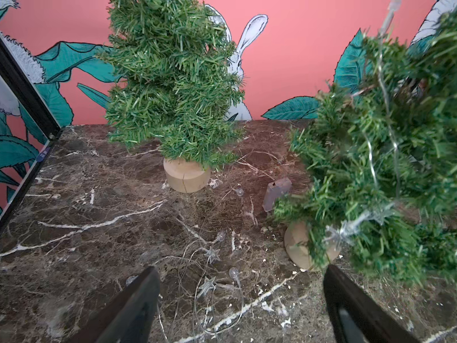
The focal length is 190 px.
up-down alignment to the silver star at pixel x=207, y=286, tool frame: 23.6 cm down.
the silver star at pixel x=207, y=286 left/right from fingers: 5.6 cm left.
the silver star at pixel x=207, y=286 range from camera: 33.3 cm.
